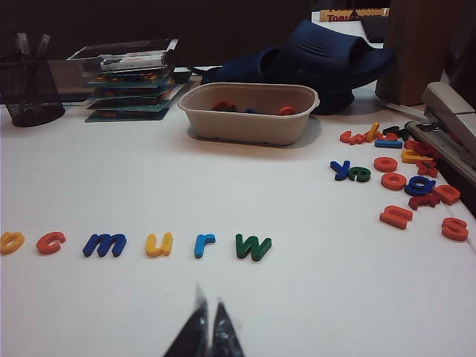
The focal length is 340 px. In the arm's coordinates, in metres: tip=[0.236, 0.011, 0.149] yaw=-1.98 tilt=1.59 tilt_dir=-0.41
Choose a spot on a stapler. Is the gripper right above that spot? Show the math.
Stapler: pixel (447, 128)
Spot straight below the gripper: below the picture
Error right in the picture ~ 0.233 m
Error up in the picture ~ 0.312 m
Picture right, in the arm's axes = (cos(yaw), sin(yaw)) = (cos(-1.98), sin(-1.98)) = (-0.398, -0.917)
Picture up, in the arm's axes = (-sin(yaw), cos(yaw)) = (0.917, -0.398)
Move = error right * picture right + error up * picture up = 0.233 * (-0.398, -0.917) + 0.312 * (0.917, -0.398) = (0.193, -0.338) m
Target = tip + move = (0.236, 0.011) + (0.193, -0.338) = (0.429, -0.327) m
Distance to move = sqrt(0.193**2 + (-0.338)**2) = 0.389 m
Lined up (within 0.02 m)? 0.389 >= 0.02, so no
